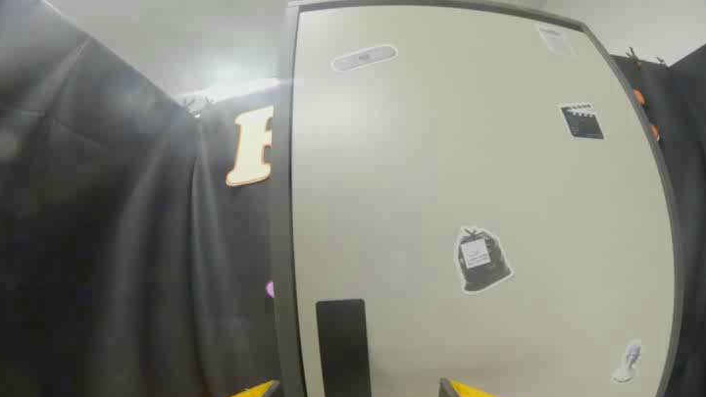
Between the spot at pixel x=446, y=370 and the spot at pixel x=186, y=349, the one that comes first in depth is the spot at pixel x=446, y=370.
The photo places the spot at pixel x=306, y=157 at a depth of 22 cm.
The distance separating the spot at pixel x=524, y=224 and the spot at pixel x=306, y=157 is roughly 15 cm.
Compared with the spot at pixel x=561, y=278, the spot at pixel x=200, y=138 is farther from the lens by 79 cm.
